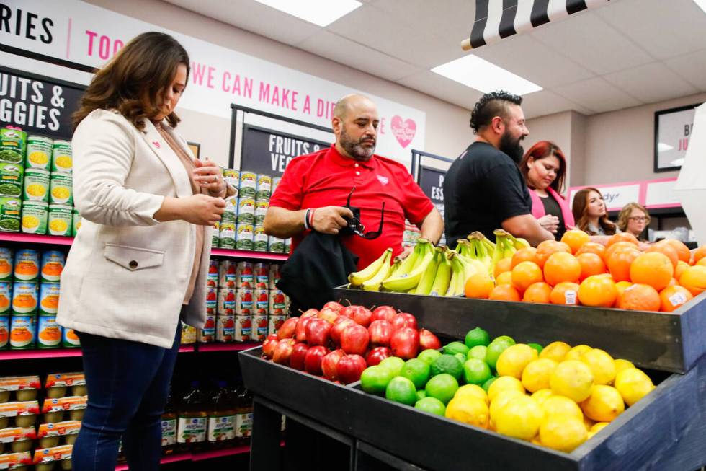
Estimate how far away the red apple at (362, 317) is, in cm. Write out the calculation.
Edge pixels: (362, 306), (362, 325)
Real size ≈ 5.9 cm
Size in the image = 325 − 306 = 19 px
Focal length ≈ 500 px
Depth = focal length × real size / size in the image = 500 × 5.9 / 19 = 155.3 cm
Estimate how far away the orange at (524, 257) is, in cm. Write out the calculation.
Edge pixels: (511, 261), (536, 252)
Real size ≈ 7.6 cm
Size in the image = √((536 − 511)² + (261 − 252)²) = 27 px
Depth = focal length × real size / size in the image = 500 × 7.6 / 27 = 140.7 cm
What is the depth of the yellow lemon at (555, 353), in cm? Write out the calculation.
Edge pixels: (540, 351), (569, 351)
Real size ≈ 6.2 cm
Size in the image = 569 − 540 = 29 px
Depth = focal length × real size / size in the image = 500 × 6.2 / 29 = 106.9 cm
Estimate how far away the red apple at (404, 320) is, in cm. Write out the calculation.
Edge pixels: (391, 321), (416, 320)
Real size ≈ 7.3 cm
Size in the image = √((416 − 391)² + (321 − 320)²) = 25 px
Depth = focal length × real size / size in the image = 500 × 7.3 / 25 = 146.0 cm
